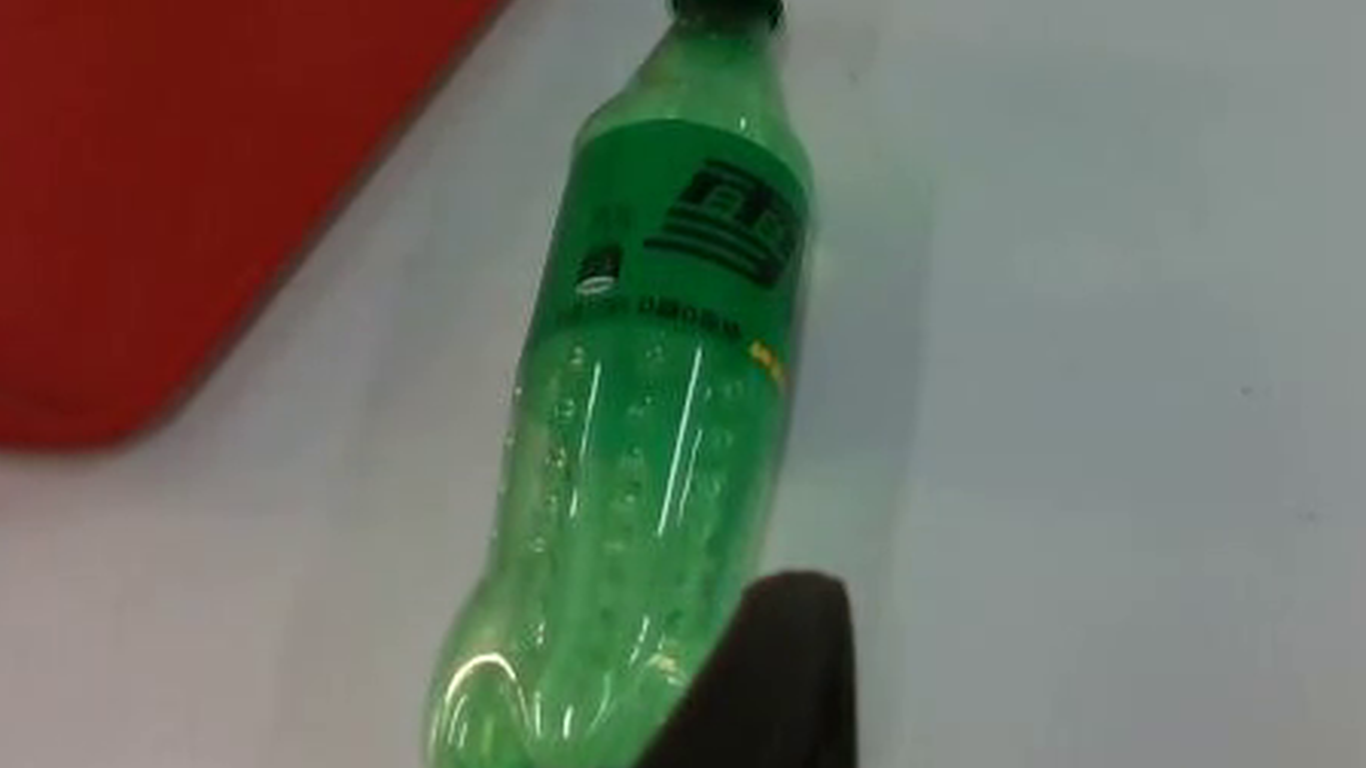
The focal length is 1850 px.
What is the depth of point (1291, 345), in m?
0.469
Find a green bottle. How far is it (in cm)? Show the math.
Location: (647, 425)
Opposite edges: (520, 364), (783, 433)
Span in the image = √((783 - 520)² + (433 - 364)²) = 272 px
Real span ≈ 6.0 cm
Depth = focal length × real span / span in the image = 1850 × 6.0 / 272 = 40.8 cm
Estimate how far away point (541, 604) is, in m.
0.379
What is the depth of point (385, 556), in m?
0.438
